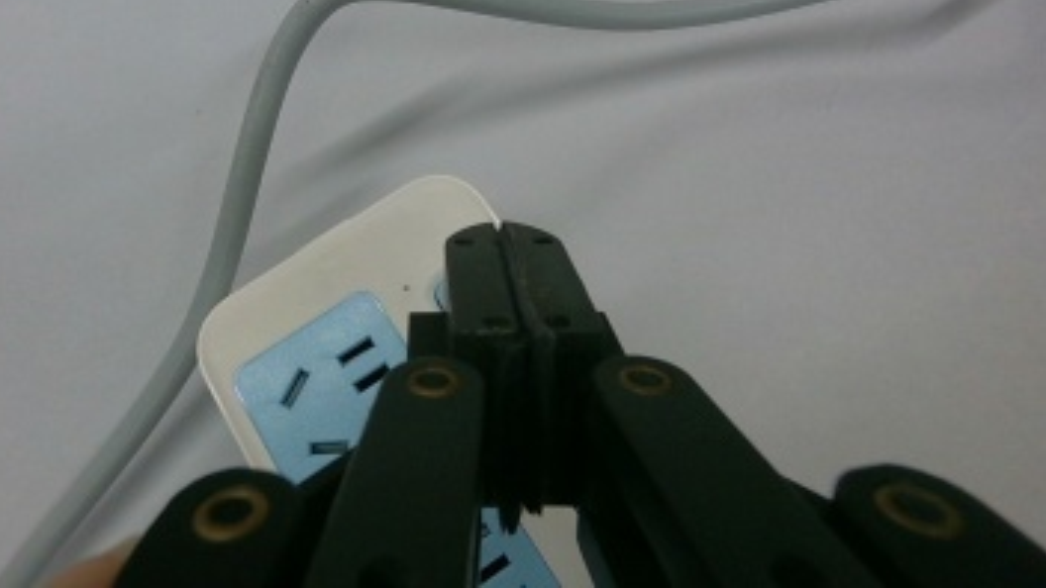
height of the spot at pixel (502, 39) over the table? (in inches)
0.0 inches

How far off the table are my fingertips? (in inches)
2.1 inches

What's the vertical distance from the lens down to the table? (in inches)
6.5 inches

